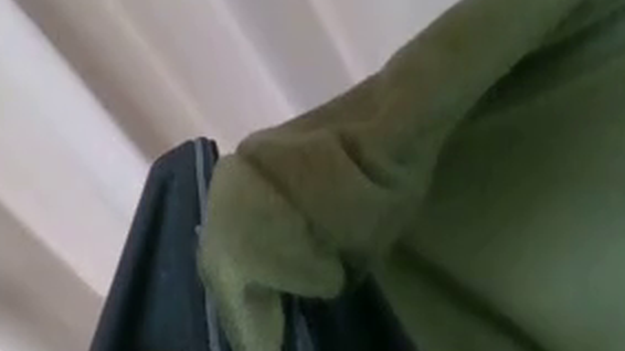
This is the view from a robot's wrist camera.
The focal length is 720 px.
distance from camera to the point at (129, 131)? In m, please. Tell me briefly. Looks like 0.632 m.
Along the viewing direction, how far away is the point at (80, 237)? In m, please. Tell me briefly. 0.787 m from the camera.
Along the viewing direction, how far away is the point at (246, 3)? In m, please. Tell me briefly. Estimated at 0.663 m.
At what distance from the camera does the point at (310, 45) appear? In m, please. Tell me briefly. Looks like 0.730 m.
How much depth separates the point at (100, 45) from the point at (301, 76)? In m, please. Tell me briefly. by 0.101 m
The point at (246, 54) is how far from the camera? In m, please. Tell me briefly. The depth is 0.692 m.
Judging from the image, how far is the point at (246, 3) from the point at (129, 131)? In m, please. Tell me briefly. That's roughly 0.158 m.
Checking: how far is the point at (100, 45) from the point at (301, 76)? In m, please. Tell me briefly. Straight line: 0.206 m.
